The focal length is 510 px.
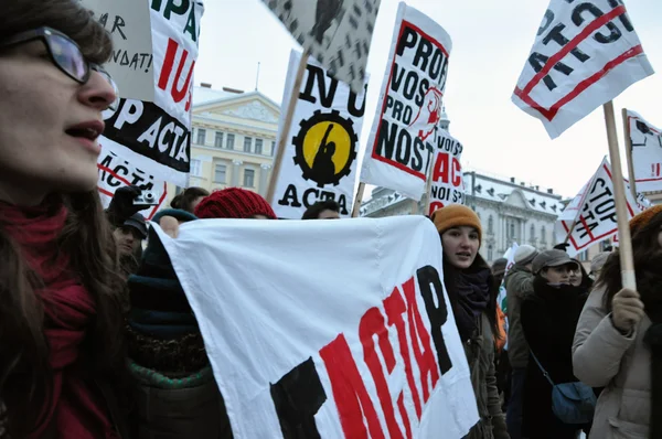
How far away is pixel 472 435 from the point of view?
102 inches

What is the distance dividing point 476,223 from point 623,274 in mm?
889

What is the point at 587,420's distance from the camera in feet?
12.1

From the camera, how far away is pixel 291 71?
4.51m

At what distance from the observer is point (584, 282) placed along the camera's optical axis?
4.52 metres

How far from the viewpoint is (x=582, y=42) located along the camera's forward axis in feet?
8.86

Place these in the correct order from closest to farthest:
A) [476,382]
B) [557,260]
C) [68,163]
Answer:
[68,163], [476,382], [557,260]

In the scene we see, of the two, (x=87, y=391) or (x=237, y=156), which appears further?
(x=237, y=156)

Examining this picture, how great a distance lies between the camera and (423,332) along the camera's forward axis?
2.12 m

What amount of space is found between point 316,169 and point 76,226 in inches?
139

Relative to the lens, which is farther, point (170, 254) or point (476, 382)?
point (476, 382)

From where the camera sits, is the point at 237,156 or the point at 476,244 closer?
the point at 476,244

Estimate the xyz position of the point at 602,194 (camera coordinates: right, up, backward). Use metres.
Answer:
(3.89, 0.35, -7.29)

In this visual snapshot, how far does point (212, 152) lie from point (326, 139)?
40327 millimetres

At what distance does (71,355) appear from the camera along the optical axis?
1002 millimetres

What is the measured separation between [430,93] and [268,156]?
41.2 metres

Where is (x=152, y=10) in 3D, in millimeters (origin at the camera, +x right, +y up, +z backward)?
(-1255, 1473, -3592)

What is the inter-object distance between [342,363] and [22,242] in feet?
3.16

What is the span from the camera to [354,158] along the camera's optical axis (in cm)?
477

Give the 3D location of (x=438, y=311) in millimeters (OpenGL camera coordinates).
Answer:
(487, -417, -2307)

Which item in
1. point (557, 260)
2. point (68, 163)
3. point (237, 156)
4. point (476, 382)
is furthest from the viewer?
point (237, 156)

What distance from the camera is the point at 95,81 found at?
105 centimetres

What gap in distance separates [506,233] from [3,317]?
5812 cm
